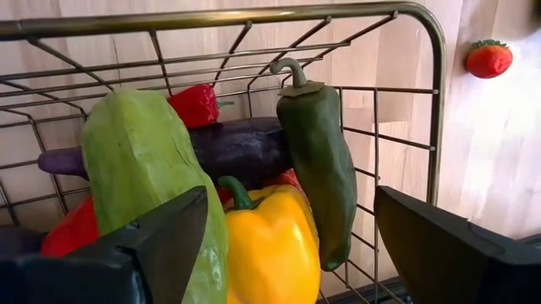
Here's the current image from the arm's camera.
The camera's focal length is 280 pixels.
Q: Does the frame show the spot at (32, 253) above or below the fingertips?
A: below
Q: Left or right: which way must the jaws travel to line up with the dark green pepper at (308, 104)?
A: right
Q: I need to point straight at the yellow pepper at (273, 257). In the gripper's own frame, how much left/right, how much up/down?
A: 0.9 centimeters left, 4.7 centimeters down
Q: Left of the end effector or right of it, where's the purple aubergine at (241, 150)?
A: left
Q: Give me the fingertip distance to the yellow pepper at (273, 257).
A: 5.2 centimeters
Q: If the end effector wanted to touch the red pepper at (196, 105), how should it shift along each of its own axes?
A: 5.9 centimeters left, 2.0 centimeters up, 8.4 centimeters forward
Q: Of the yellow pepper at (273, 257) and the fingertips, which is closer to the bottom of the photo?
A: the yellow pepper at (273, 257)
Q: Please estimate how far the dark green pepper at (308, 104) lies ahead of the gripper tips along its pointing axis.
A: 5.2 centimeters
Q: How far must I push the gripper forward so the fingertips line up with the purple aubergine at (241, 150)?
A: 7.5 centimeters
